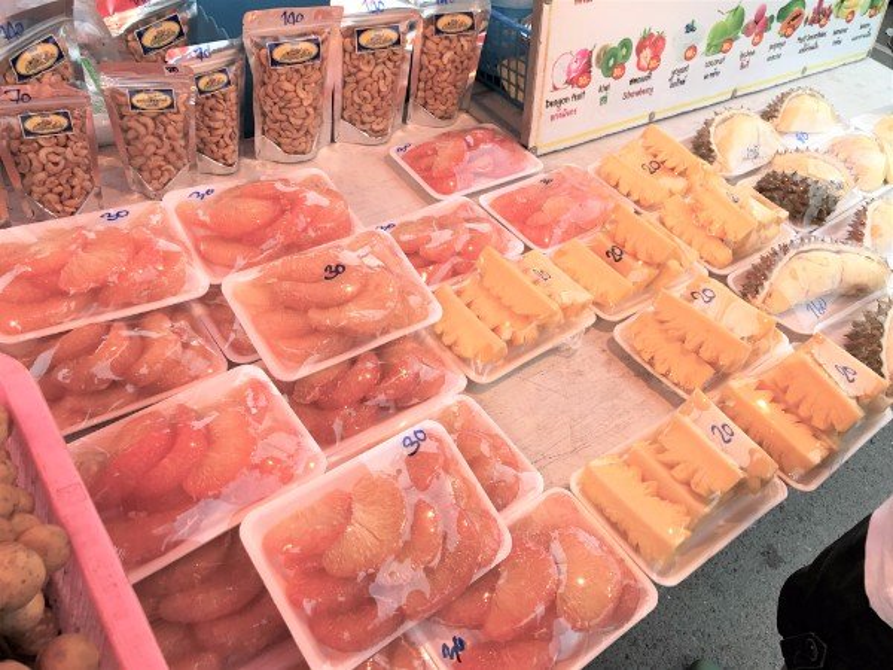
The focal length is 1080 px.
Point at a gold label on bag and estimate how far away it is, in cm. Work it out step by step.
Position in the image: (36, 58)
Endpoints: (14, 72), (58, 45)
Apparent size = √((58 − 14)² + (72 − 45)²) = 52 px
True size ≈ 6.0 cm
Distance from the camera = focal length × true size / apparent size = 1080 × 6.0 / 52 = 124.6 cm
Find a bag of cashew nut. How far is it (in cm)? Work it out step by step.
Position in the image: (292, 79)
Endpoints: (289, 161), (296, 8)
Apparent size = √((296 − 289)² + (161 − 8)²) = 153 px
True size ≈ 19.8 cm
Distance from the camera = focal length × true size / apparent size = 1080 × 19.8 / 153 = 139.8 cm
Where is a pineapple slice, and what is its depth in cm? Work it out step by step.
Position in the image: (636, 508)
Endpoints: (588, 465), (677, 548)
Apparent size = √((677 − 588)² + (548 − 465)²) = 122 px
True size ≈ 12.9 cm
Distance from the camera = focal length × true size / apparent size = 1080 × 12.9 / 122 = 114.2 cm
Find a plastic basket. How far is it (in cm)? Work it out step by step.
Position in the image: (505, 57)
Endpoints: (503, 14), (509, 101)
Apparent size = √((509 − 503)² + (101 − 14)²) = 87 px
True size ≈ 13.1 cm
Distance from the camera = focal length × true size / apparent size = 1080 × 13.1 / 87 = 162.6 cm
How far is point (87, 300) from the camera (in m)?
1.163
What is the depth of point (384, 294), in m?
1.188
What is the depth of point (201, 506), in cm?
104.1
